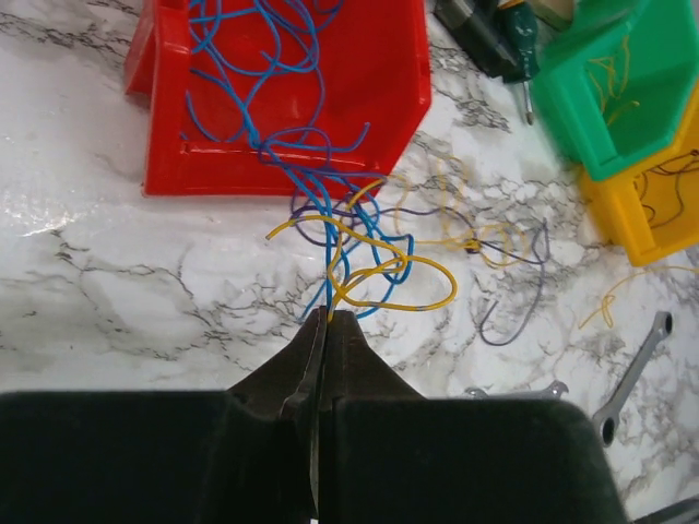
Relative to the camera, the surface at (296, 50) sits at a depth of 243 millimeters.
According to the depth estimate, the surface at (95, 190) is 189 millimeters from the camera.
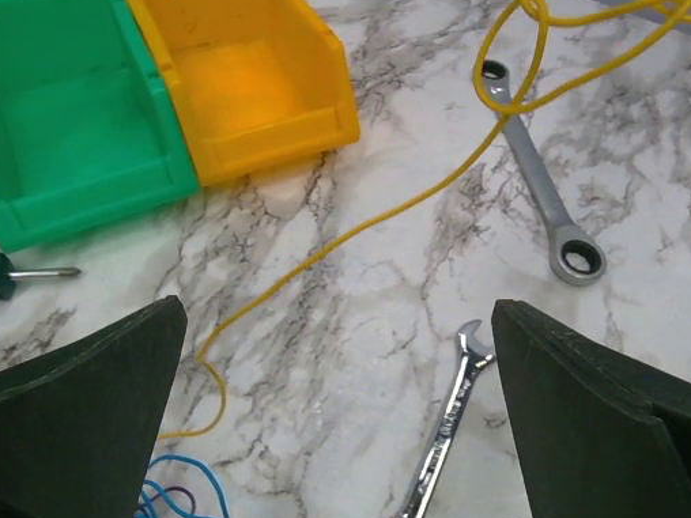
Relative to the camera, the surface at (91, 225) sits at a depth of 335 millimeters.
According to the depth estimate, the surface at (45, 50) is 403 millimeters from the camera.
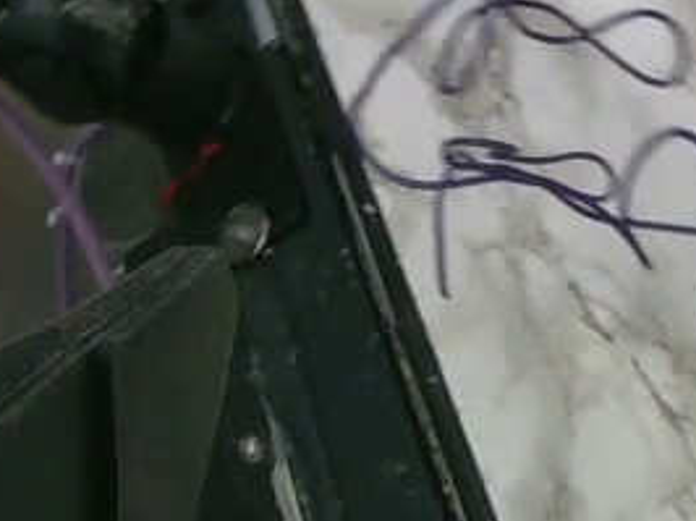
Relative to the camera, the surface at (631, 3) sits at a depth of 417 millimeters.
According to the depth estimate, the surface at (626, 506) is 370 millimeters from the camera.
